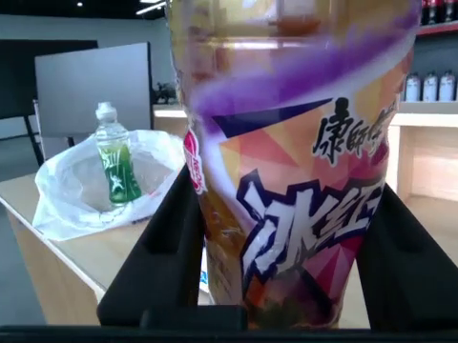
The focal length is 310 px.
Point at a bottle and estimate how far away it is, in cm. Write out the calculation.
Location: (111, 133)
Edge pixels: (100, 156), (128, 150)
Size in the image = sqrt((128 - 100)^2 + (156 - 150)^2) = 29 px
True size ≈ 6.0 cm
Depth = focal length * true size / size in the image = 310 * 6.0 / 29 = 64.1 cm
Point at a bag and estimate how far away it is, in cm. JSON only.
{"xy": [76, 213], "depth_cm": 66.5}
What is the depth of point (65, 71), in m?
1.10
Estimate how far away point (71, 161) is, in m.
0.73
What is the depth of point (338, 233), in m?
0.09
